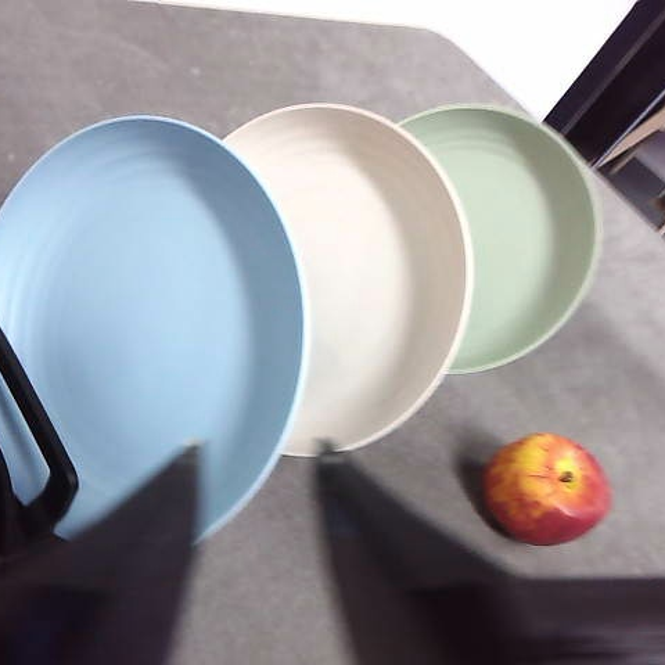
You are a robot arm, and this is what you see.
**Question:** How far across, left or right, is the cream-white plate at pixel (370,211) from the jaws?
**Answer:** Right by 6.3 cm

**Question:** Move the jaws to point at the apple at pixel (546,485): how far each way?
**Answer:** Right by 18.6 cm, down by 16.4 cm

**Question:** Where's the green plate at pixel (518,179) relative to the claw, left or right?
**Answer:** Right

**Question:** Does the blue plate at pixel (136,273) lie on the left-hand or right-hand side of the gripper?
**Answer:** Left

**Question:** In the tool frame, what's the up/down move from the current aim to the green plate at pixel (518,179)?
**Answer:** Up by 1.6 cm

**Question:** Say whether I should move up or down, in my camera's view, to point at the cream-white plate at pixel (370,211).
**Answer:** Up

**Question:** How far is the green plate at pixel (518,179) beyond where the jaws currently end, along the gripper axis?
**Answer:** About 35.8 cm

